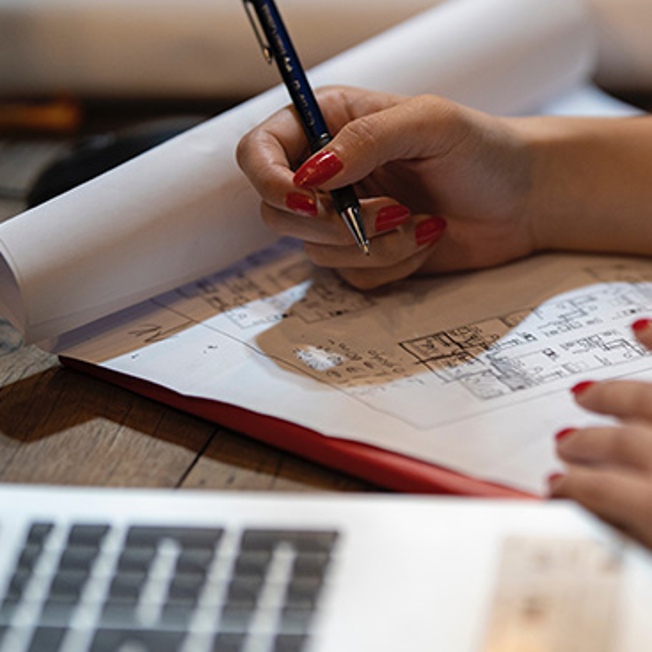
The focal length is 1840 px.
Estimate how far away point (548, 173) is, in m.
0.795
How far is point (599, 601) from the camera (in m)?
0.575
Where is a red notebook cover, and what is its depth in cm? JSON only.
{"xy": [315, 441], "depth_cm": 65.9}
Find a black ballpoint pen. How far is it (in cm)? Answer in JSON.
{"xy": [292, 75], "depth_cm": 75.1}
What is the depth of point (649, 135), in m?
0.810
